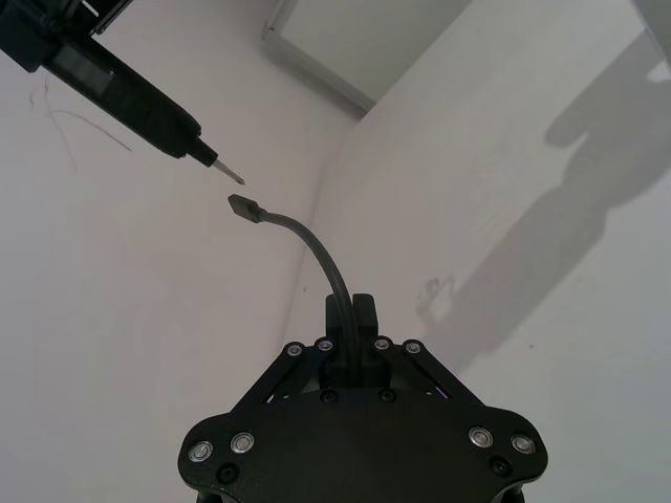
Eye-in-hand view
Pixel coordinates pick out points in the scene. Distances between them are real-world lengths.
Between pixel <167, 400> and pixel <564, 315>, the distance is 45.8 cm.
The camera is separated from pixel <203, 239> by 67.7 cm.
Of the pair pixel <49, 471> and pixel <143, 330>, the one farther out is pixel <143, 330>.
Pixel <167, 400> is at a depth of 51.0 cm.
The distance between the lens and pixel <179, 227> is 66.1 cm.
